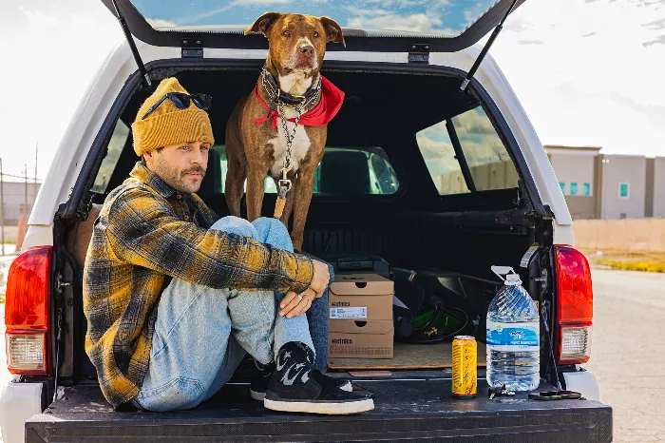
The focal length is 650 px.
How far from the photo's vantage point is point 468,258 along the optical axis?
3.86 m

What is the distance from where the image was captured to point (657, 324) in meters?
8.12

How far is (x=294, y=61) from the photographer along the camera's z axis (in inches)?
123

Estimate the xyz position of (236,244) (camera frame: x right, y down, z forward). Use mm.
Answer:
(-306, 74, 2068)

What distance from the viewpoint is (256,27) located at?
2959mm

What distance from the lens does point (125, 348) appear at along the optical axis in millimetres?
2076

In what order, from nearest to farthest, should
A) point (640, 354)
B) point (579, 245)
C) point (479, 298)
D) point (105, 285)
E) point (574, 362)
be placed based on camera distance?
point (105, 285), point (574, 362), point (479, 298), point (640, 354), point (579, 245)

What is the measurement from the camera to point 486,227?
353 centimetres

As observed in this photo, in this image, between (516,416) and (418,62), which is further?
(418,62)

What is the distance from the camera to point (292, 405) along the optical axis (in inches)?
80.8

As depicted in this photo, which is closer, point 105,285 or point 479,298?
point 105,285

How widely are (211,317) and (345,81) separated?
2331mm

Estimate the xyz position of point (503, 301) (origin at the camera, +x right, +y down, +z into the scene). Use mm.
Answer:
(712, 335, 2725)

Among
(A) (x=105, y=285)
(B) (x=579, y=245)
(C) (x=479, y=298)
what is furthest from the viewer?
(B) (x=579, y=245)

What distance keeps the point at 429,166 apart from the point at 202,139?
2.72 meters

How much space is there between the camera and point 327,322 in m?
2.57

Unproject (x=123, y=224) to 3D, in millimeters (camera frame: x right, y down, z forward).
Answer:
(-646, 10, 2021)

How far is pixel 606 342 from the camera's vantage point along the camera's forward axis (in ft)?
22.4

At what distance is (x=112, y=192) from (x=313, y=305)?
2.83 feet

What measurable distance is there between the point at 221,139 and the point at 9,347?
2827 mm

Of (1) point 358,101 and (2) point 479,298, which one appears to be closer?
(2) point 479,298

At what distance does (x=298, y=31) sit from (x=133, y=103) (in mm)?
1121

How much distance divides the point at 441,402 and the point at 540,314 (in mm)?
627
